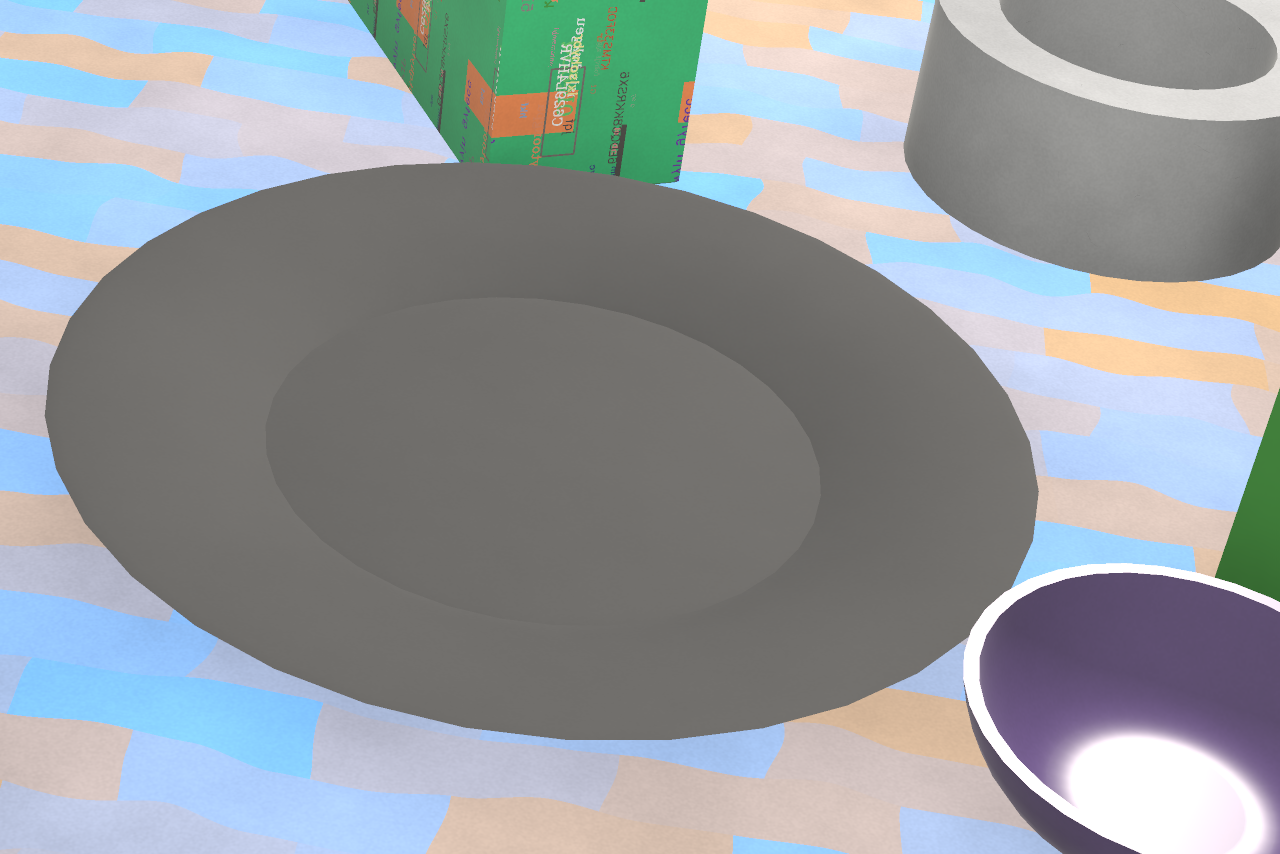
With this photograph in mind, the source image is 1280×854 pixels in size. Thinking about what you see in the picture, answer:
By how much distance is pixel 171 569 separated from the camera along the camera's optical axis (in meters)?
0.458

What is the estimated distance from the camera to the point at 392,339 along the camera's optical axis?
552mm

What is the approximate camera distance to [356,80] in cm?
66.4

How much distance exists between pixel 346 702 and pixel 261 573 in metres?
0.031

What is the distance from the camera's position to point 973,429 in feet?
1.758

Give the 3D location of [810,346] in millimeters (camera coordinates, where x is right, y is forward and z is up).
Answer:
(40, 563, 19)

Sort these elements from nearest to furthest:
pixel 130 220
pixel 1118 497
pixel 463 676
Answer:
1. pixel 463 676
2. pixel 1118 497
3. pixel 130 220

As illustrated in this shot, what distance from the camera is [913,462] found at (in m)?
0.527

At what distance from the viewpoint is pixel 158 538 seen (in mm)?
466

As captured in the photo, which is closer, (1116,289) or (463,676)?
(463,676)

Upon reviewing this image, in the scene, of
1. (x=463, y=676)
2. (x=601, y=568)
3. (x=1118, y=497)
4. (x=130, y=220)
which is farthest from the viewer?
(x=130, y=220)

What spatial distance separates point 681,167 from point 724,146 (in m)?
0.019

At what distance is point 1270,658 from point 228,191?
284mm

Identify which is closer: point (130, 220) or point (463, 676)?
point (463, 676)

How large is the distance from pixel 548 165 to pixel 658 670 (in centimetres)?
20.0

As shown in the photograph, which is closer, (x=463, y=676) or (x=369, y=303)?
(x=463, y=676)

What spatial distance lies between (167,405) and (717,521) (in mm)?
119

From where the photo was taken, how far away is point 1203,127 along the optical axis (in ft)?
1.984

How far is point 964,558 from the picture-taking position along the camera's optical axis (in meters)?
0.496

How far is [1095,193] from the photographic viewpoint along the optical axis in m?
0.617

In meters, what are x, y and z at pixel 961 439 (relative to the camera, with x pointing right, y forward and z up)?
(0.072, 0.533, -0.003)

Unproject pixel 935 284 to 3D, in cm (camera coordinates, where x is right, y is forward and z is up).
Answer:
(7.6, 61.4, 3.7)

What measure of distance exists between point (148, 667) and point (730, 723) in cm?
11.1
